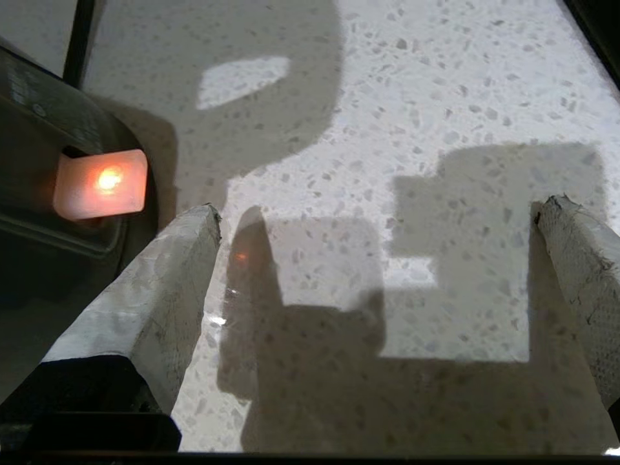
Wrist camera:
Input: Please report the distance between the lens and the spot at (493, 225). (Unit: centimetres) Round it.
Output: Somewhere near 13 centimetres.
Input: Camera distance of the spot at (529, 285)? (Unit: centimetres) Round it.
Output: 12 centimetres from the camera.
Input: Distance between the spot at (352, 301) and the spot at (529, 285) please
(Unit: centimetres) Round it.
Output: Roughly 5 centimetres in a straight line.
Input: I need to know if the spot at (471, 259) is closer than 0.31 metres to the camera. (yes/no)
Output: yes
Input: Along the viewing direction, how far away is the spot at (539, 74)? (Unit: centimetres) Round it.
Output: About 13 centimetres.
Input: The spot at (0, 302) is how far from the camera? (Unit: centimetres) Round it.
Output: It's 11 centimetres away.
